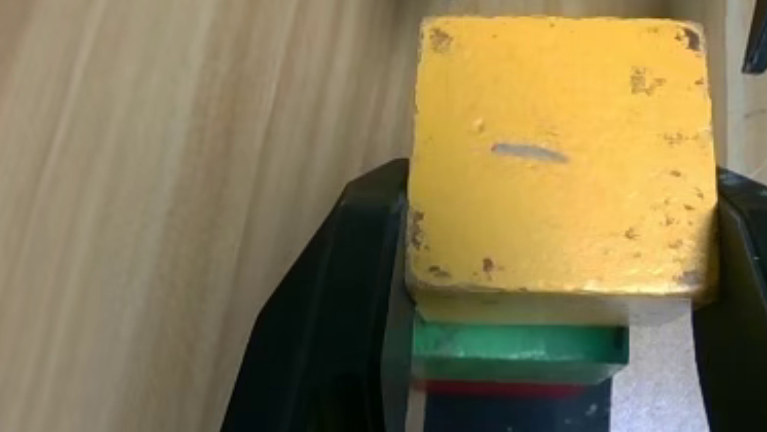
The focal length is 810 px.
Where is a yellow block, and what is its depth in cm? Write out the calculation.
Position in the image: (564, 163)
Opposite edges: (412, 170), (714, 170)
Span in the image = 714 - 412 = 302 px
Actual span ~ 4.1 cm
Depth = focal length * actual span / span in the image = 810 * 4.1 / 302 = 11.0 cm
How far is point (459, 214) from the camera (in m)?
0.11
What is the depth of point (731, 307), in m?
0.10
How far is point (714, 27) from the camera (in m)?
0.27
